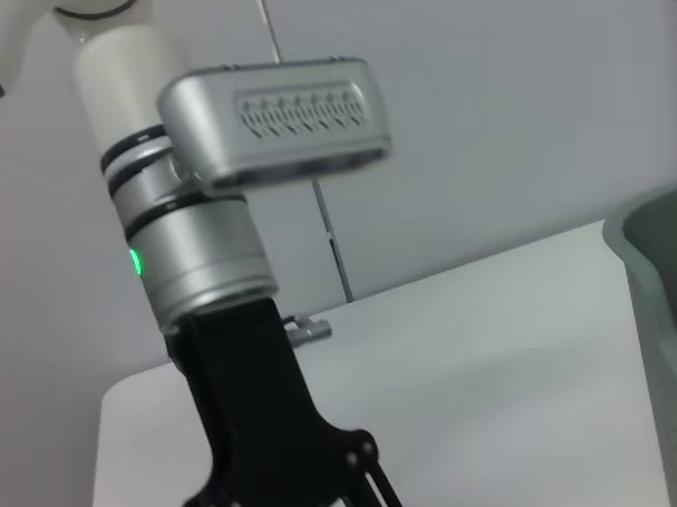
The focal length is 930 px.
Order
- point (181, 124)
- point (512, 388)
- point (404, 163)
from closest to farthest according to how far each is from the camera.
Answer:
1. point (181, 124)
2. point (512, 388)
3. point (404, 163)

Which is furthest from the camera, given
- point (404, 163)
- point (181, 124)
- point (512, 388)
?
point (404, 163)

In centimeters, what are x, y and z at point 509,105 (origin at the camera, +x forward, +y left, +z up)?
(81.9, -15.1, 13.1)

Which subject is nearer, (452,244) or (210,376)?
(210,376)

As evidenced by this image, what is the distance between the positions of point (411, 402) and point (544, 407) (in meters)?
0.102

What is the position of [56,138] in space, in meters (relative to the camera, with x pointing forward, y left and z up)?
(0.758, 0.223, 0.092)

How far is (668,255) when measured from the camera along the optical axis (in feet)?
1.577

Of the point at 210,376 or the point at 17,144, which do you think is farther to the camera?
the point at 17,144

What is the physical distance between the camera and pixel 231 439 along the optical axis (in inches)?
15.52

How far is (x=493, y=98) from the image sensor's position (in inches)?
32.04

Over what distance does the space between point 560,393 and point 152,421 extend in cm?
33.6

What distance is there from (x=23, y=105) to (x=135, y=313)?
0.659ft

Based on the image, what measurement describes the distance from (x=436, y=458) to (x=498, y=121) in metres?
0.327

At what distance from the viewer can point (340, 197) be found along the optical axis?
82.4 cm

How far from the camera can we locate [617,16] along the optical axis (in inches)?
31.65

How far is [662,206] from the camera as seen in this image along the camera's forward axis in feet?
1.543

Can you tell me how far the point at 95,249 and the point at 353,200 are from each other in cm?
22.3

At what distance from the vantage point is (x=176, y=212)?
0.420 meters

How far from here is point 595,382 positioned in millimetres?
655

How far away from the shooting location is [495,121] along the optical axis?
0.823 meters

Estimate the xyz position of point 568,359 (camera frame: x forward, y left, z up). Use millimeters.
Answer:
(689, -170, -79)

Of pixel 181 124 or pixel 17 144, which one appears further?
pixel 17 144

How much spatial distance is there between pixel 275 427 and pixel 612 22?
1.829 ft
